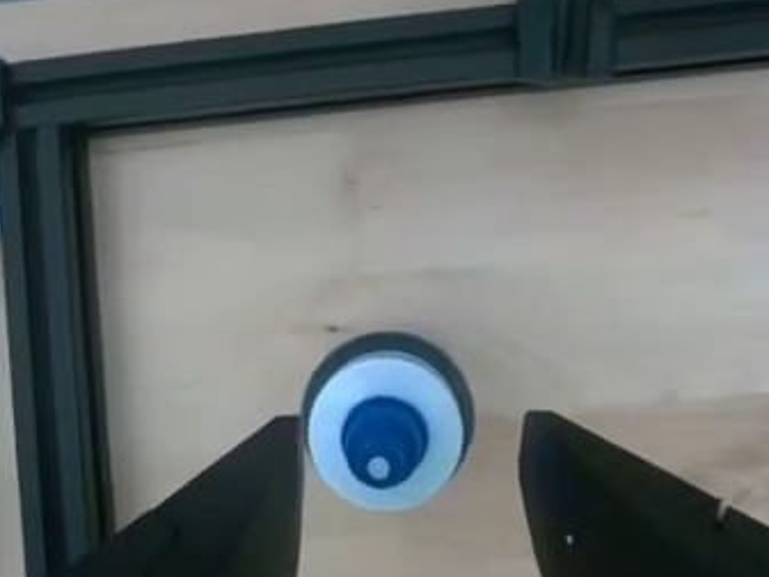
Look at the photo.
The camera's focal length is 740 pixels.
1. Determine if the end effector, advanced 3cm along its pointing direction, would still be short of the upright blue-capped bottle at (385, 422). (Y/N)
N
